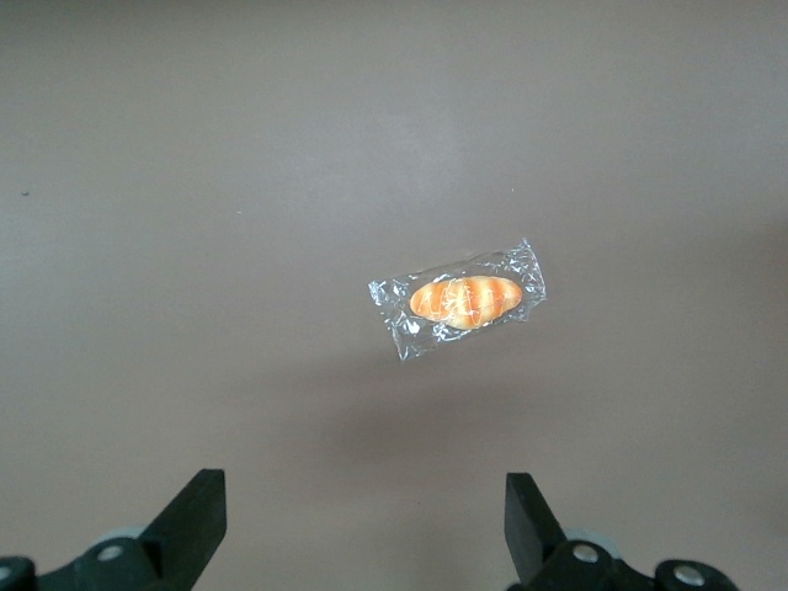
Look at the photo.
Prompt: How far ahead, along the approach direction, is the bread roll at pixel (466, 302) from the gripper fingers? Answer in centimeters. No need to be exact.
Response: about 40 cm

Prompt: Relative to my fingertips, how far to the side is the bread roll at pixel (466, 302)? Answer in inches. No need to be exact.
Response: right by 4 in

